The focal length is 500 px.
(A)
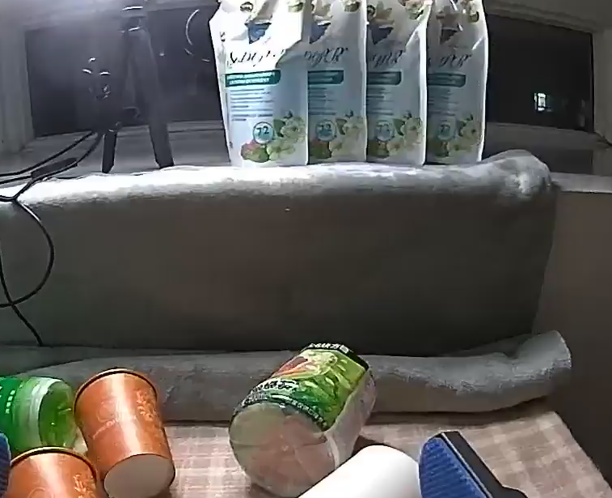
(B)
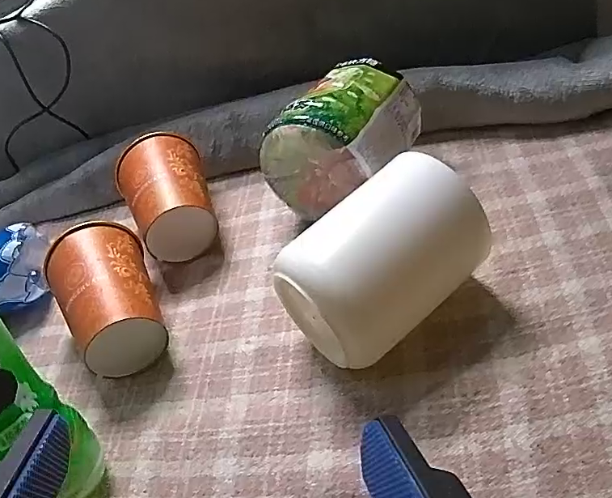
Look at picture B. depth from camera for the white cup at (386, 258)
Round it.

About 21 centimetres.

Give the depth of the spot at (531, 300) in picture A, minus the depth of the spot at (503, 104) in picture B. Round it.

12 centimetres.

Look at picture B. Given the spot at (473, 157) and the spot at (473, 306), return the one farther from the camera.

The spot at (473, 157).

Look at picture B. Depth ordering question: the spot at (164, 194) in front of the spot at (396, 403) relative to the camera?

No.

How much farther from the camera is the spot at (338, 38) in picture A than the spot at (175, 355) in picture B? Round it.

20 centimetres.

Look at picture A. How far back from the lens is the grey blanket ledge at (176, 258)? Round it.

About 41 centimetres.

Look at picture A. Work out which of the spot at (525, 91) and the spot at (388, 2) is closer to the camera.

The spot at (388, 2).

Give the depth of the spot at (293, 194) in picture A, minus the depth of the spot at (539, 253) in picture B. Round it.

13 centimetres.

